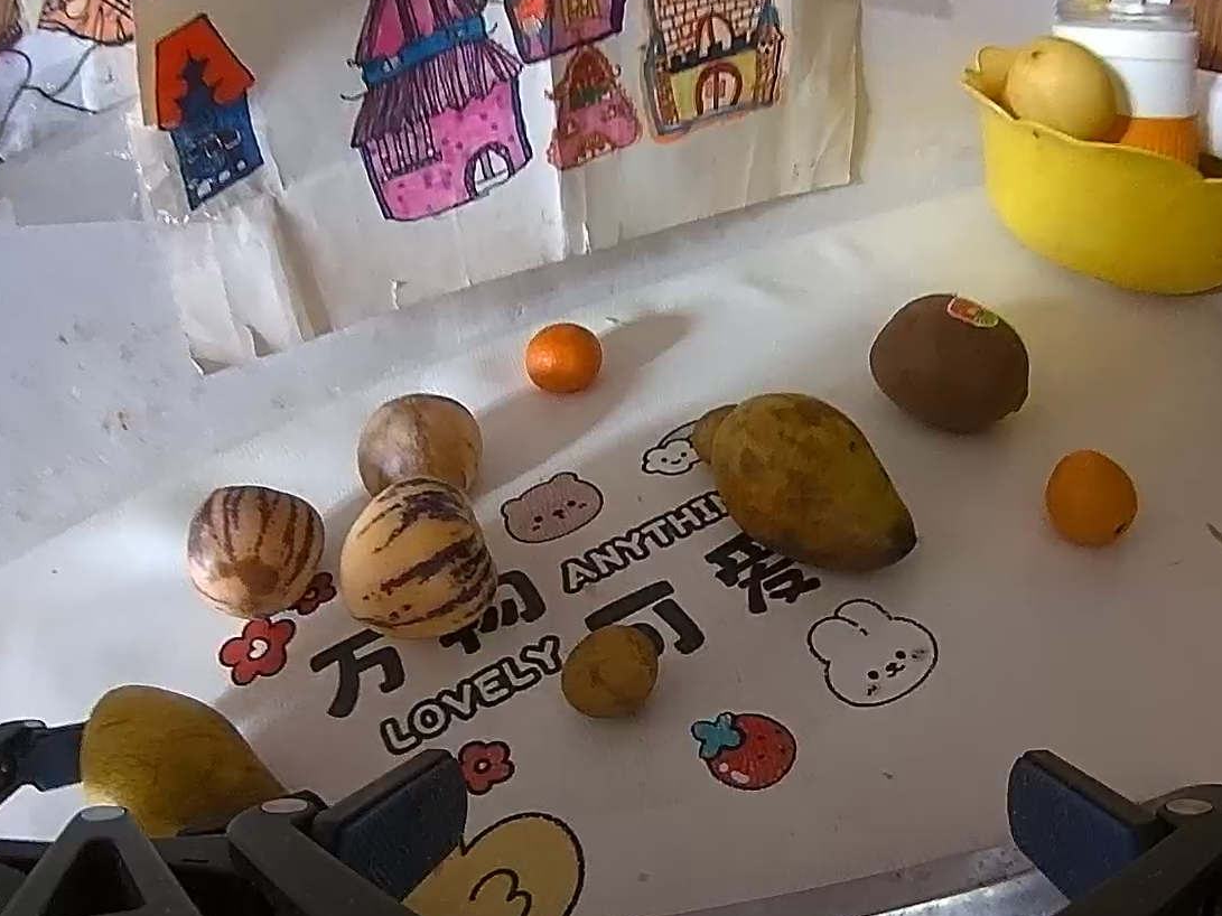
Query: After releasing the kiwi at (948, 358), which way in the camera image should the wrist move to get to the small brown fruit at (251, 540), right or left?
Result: left
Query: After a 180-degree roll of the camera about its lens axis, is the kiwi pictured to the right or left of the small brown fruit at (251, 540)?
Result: left
